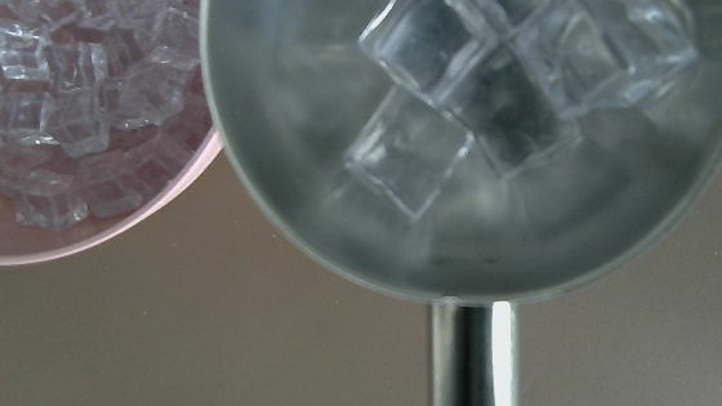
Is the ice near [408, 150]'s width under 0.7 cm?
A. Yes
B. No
B
